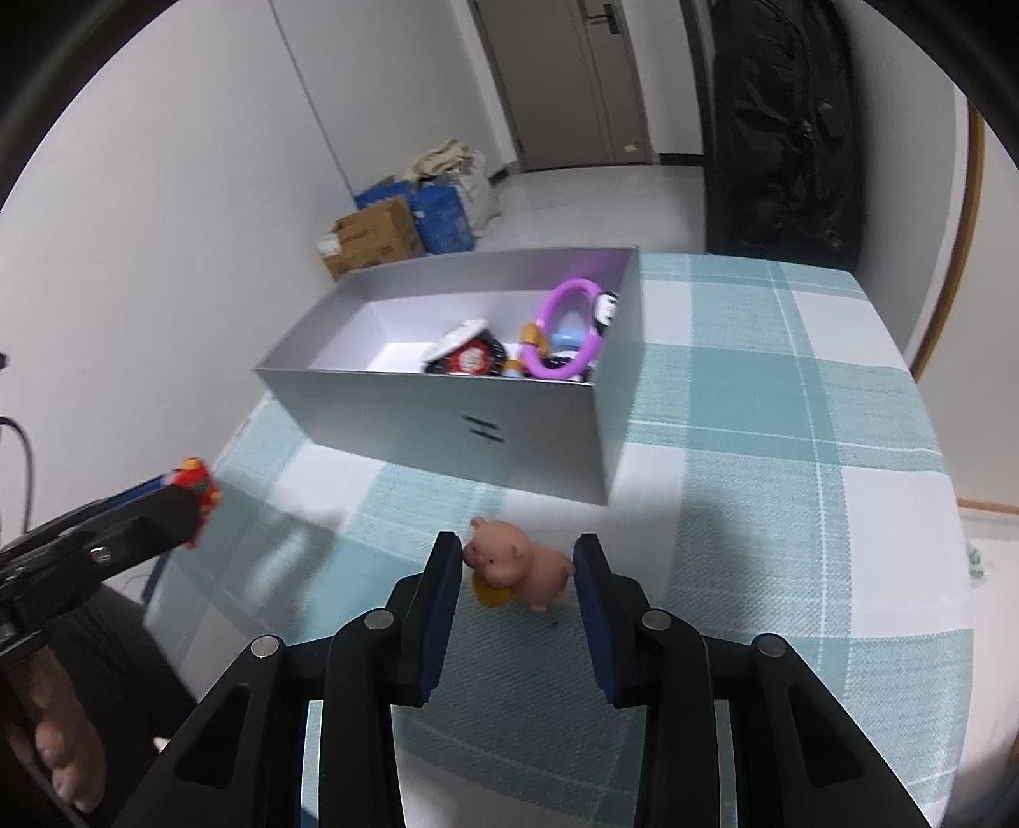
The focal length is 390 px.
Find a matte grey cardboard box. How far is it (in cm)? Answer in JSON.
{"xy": [344, 372], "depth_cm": 14.1}
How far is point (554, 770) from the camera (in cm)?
9.0
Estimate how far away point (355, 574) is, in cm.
15.5
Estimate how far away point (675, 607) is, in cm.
11.7
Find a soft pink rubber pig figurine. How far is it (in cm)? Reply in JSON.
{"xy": [500, 553], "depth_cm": 11.1}
